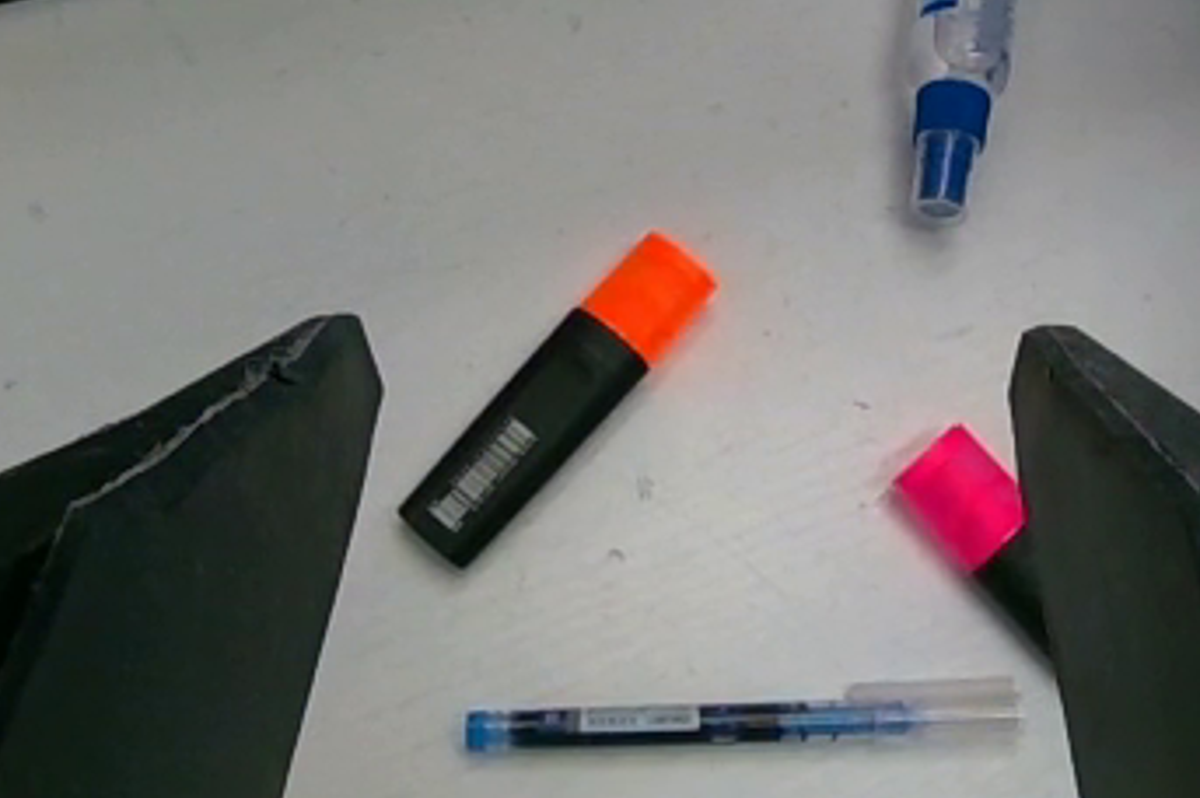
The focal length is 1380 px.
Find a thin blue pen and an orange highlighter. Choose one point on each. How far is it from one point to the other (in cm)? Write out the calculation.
Thin blue pen: at (750, 726), depth ≈ 34.2 cm
Orange highlighter: at (558, 397), depth ≈ 36.8 cm
Difference in the image plane ≈ 9.4 cm
Depth difference = 36.8 − 34.2 = 2.6 cm
Distance = √(difference in the image plane² + depth difference²) = √(9.4² + 2.6²) = 9.8 cm
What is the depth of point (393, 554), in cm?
35.9
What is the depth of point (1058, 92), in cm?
44.6
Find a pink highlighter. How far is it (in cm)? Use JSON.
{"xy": [956, 498], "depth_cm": 36.5}
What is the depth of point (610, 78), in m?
0.43
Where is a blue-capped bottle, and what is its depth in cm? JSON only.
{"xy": [956, 29], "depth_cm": 41.9}
